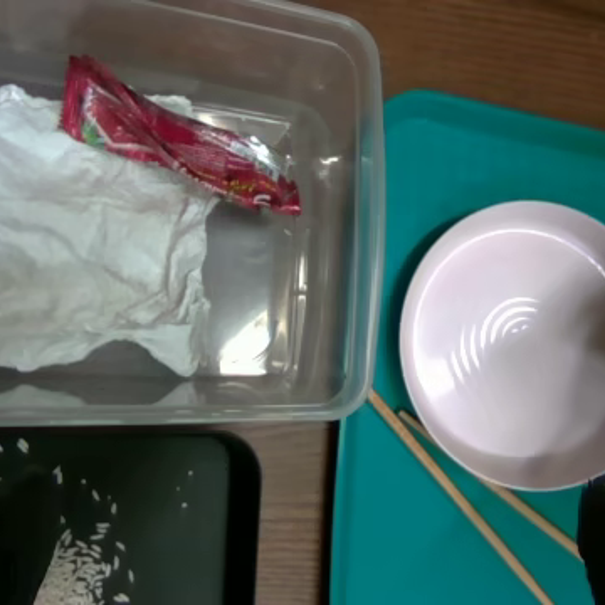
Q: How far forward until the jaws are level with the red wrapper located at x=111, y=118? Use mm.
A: 225 mm
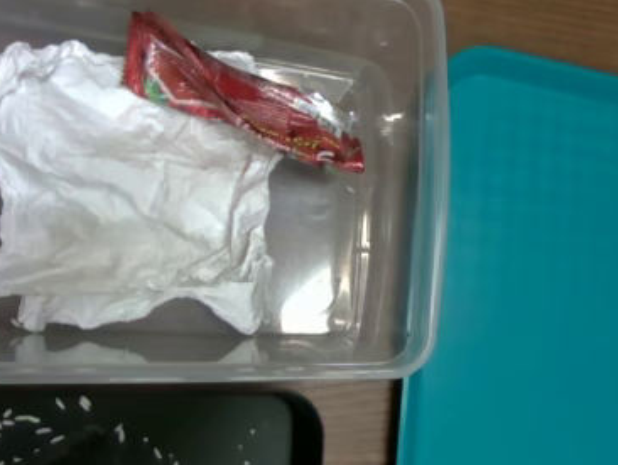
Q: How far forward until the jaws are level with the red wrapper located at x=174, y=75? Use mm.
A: 225 mm
